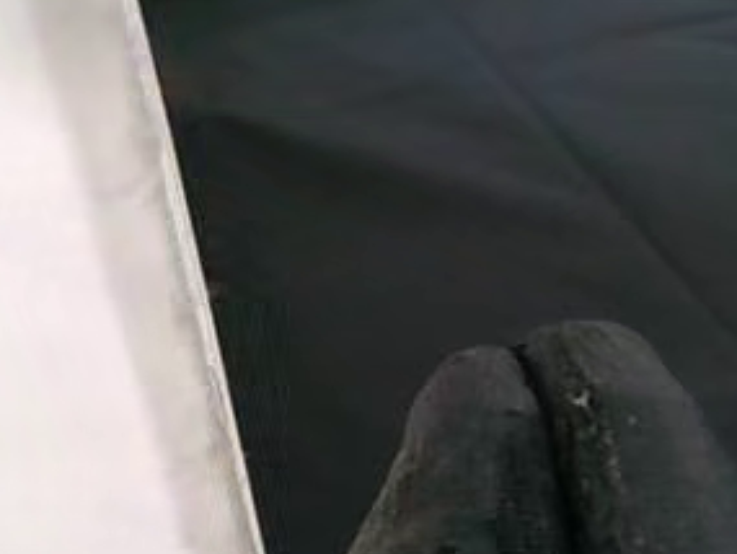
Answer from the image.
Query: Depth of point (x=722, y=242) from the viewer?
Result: 32.9 cm, roughly.
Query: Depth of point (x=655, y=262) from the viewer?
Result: 32.5 cm, roughly.
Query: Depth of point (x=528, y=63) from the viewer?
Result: 43.5 cm, roughly.
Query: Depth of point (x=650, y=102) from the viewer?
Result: 40.0 cm, roughly.
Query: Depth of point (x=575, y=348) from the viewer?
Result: 8.3 cm, roughly.
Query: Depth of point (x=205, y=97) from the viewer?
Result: 43.9 cm, roughly.
